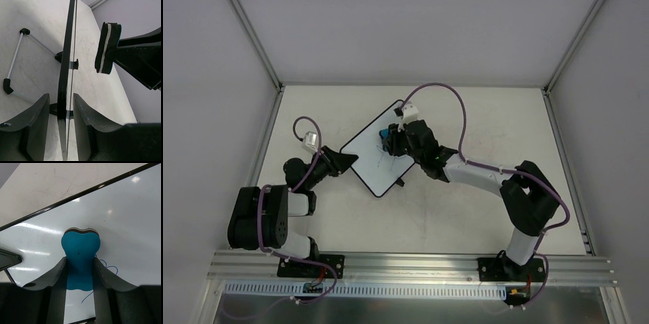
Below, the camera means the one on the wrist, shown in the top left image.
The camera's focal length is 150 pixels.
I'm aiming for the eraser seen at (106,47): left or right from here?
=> right
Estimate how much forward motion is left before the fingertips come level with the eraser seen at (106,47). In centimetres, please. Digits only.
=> 7.8
